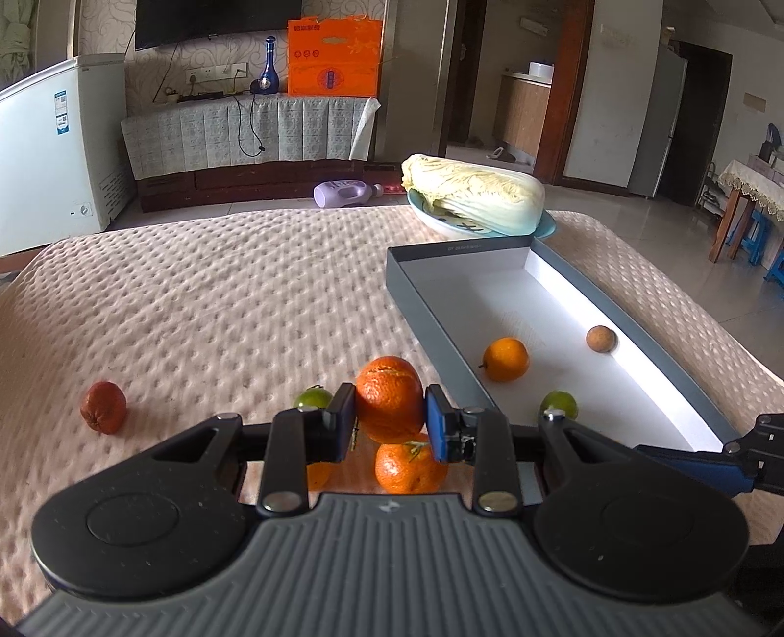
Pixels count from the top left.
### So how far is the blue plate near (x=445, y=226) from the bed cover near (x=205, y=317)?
approx 26.3 cm

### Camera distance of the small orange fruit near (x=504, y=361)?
It's 24.0 cm away.

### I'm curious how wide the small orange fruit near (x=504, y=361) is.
About 3.3 cm, judging by the image.

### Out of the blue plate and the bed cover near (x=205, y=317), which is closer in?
The bed cover is closest.

